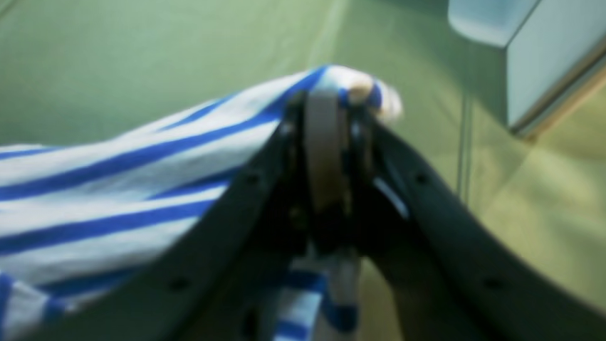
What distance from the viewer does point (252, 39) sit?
339mm

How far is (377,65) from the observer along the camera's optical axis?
0.334 m

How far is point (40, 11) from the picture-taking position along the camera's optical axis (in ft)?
1.098

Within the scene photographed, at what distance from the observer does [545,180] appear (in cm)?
29.0

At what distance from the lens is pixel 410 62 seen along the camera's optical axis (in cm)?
33.8

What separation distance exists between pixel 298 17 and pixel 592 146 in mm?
280

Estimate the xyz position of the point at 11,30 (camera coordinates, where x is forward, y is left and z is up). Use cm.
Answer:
(32.3, 22.9, 11.1)

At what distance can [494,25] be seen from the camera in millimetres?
366

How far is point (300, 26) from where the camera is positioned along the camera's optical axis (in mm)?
349

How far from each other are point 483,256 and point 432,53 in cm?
32.1

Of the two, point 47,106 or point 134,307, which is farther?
point 47,106

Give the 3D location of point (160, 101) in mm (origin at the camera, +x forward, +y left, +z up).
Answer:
(302, 106, 52)

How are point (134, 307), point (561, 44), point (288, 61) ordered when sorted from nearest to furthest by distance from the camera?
point (134, 307), point (561, 44), point (288, 61)

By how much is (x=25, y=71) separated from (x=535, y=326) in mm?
362

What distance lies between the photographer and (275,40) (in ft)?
1.116

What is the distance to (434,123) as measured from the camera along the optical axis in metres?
0.310

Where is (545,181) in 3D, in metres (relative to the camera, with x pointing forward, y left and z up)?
(0.290, -0.190, -0.009)

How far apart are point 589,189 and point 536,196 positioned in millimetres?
47

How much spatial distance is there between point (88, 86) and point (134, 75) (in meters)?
0.032

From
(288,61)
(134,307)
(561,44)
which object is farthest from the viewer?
(288,61)

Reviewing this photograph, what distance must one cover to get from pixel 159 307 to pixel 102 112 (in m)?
0.275

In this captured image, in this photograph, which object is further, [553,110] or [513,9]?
[513,9]

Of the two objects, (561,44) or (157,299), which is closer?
(157,299)
